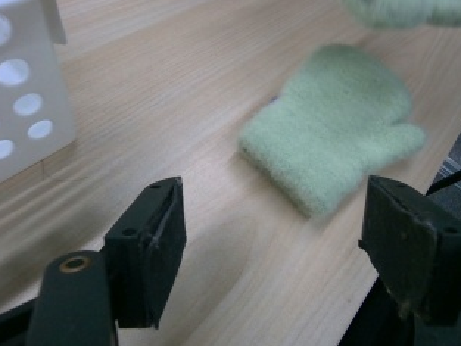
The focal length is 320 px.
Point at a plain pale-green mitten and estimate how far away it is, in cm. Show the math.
Pixel: (332, 133)
Opposite edges: (287, 83), (377, 170)
Size in pixels = √((377 - 287)² + (170 - 83)²) = 125 px
Physical size ≈ 6.6 cm
Depth = focal length · physical size / size in pixels = 320 · 6.6 / 125 = 16.9 cm
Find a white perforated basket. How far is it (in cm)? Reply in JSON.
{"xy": [6, 124], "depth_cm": 10.7}
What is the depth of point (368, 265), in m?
0.156
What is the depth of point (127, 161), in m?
0.149
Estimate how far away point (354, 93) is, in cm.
17.7
